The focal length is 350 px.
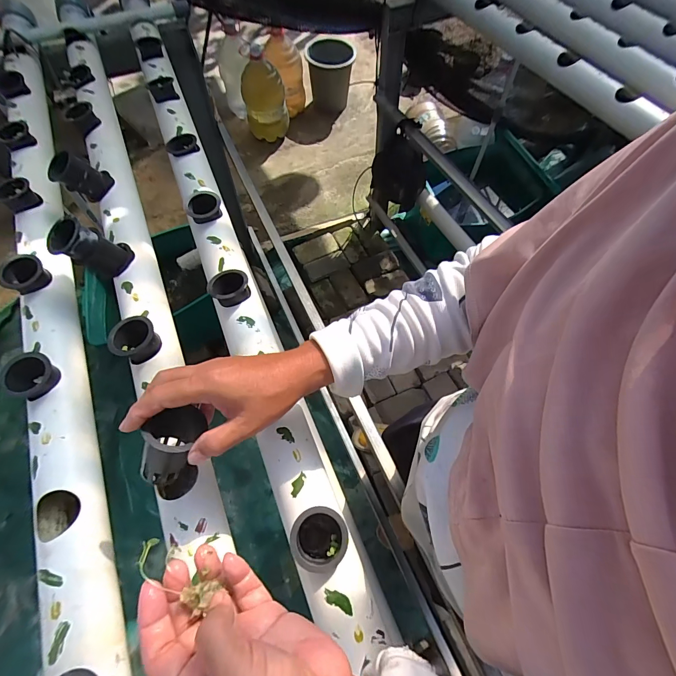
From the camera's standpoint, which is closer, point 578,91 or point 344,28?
point 578,91

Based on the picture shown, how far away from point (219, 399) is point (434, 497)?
0.222 m

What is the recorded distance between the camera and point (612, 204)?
202mm

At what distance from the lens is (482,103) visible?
1.668 metres

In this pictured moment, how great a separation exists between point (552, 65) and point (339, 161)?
62.56 inches

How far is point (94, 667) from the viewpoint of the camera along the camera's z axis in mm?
291

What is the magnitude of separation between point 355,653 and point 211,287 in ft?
1.311

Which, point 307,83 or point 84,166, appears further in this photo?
point 307,83

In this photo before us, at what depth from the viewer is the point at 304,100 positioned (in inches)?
95.94

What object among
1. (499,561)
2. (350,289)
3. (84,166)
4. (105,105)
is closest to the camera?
(499,561)

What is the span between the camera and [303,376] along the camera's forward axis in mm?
297

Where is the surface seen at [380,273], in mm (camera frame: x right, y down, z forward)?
(204, -311, 1675)

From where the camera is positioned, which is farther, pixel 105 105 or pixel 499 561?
pixel 105 105

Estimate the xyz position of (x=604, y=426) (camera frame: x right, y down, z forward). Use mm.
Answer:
(139, 46, 181)

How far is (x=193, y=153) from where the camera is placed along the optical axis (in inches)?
22.71

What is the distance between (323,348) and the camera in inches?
11.98

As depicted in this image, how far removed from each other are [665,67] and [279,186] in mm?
1705

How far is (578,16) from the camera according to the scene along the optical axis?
84.0cm

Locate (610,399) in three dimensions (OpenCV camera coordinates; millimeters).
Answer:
(142, 32, 181)

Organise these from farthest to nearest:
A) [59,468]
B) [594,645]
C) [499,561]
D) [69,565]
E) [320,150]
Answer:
[320,150]
[59,468]
[69,565]
[499,561]
[594,645]

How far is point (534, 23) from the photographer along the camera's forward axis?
84.8 centimetres

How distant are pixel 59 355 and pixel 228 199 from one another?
3.692ft

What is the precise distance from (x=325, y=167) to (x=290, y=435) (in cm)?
212.1
